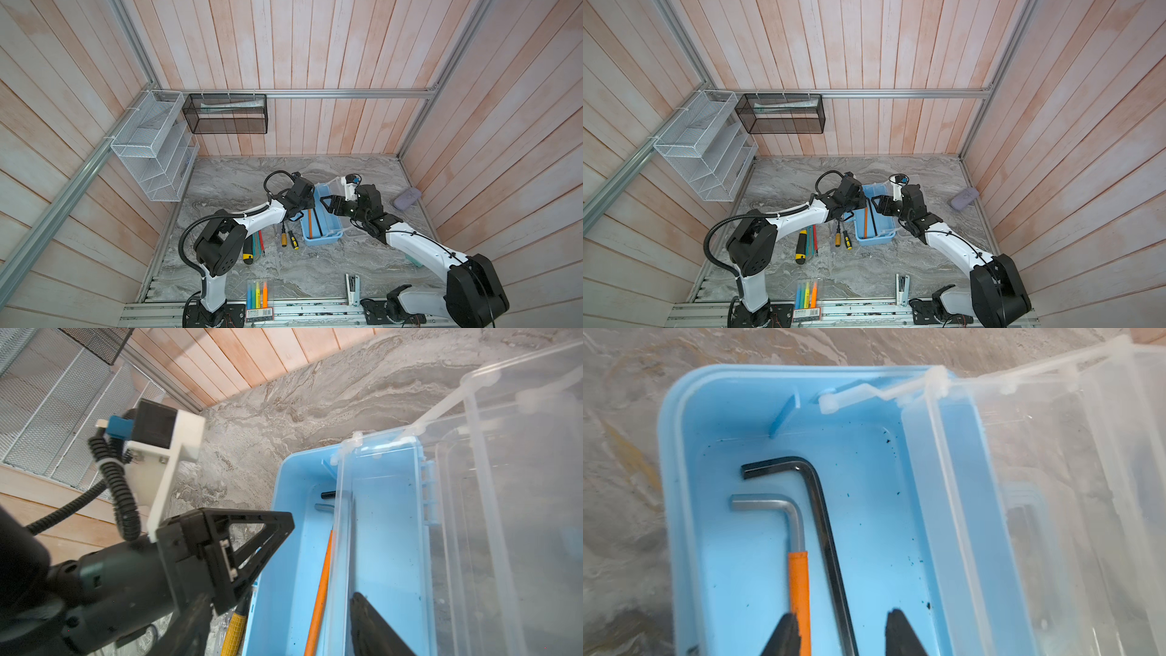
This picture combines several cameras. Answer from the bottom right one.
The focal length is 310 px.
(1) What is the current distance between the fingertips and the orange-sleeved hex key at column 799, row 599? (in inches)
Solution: 3
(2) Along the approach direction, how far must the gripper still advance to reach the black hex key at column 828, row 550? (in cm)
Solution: 8
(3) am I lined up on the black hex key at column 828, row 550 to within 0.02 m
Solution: no
